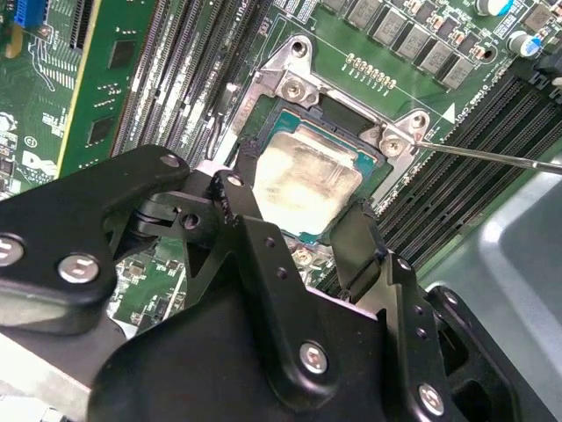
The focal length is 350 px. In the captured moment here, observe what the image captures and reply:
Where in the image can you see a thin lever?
(492, 157)

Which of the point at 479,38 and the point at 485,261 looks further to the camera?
the point at 485,261

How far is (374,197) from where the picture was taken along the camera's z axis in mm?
159

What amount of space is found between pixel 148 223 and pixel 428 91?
112 mm

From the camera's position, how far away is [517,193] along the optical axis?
0.522 ft

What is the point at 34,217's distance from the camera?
0.063 m

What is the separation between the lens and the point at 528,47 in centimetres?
11.7

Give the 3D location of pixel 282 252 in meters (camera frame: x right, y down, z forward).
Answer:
(0.001, 0.010, 0.085)

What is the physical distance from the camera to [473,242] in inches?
6.73

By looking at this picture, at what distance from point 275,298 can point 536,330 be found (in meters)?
0.118

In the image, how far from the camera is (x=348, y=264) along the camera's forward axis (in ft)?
0.439

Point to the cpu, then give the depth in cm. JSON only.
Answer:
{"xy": [307, 180], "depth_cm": 14.7}

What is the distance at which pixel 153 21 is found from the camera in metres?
0.119

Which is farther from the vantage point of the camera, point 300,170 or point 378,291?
point 300,170

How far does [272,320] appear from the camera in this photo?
66 mm

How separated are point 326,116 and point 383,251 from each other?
0.185 ft

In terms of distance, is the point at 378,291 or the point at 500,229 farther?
the point at 500,229

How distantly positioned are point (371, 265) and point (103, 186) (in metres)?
0.087

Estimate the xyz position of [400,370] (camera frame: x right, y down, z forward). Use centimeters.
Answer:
(2.5, 3.3, 7.0)
